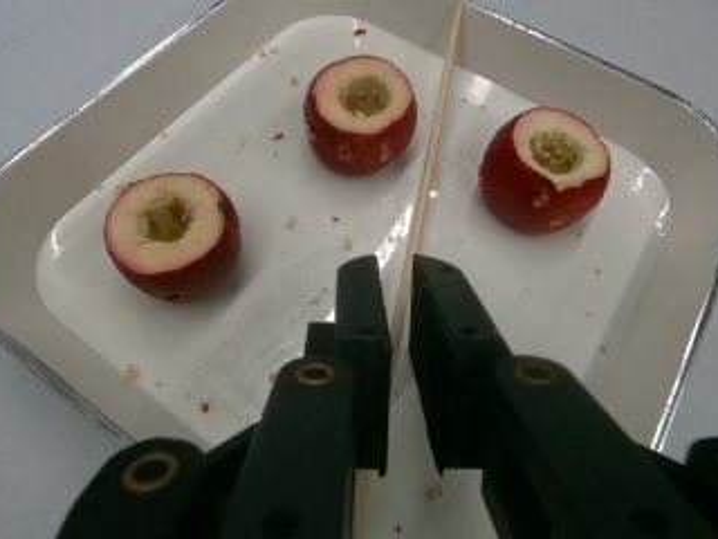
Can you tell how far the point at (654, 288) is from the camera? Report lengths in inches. 4.9
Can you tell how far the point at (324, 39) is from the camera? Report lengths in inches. 6.4
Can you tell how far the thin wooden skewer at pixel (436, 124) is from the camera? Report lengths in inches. 5.7
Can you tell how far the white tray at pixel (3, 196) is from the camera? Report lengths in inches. 4.3
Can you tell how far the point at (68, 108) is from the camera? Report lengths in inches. 5.7
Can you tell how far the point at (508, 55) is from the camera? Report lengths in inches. 5.9
